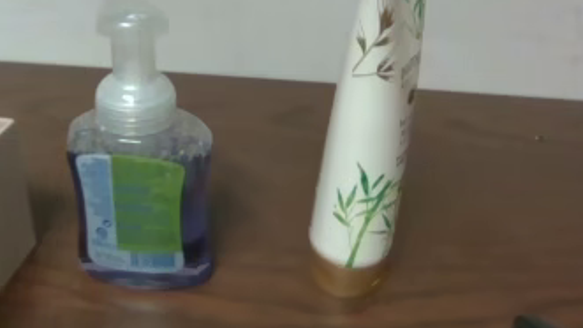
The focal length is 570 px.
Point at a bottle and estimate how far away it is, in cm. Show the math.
Position in the image: (141, 141)
Opposite edges: (67, 141), (210, 139)
Size in pixels = sqrt((210 - 67)^2 + (141 - 139)^2) = 143 px
Actual size ≈ 7.6 cm
Depth = focal length * actual size / size in pixels = 570 * 7.6 / 143 = 30.3 cm
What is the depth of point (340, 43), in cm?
59.0
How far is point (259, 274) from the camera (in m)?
0.36
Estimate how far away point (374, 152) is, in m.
0.28
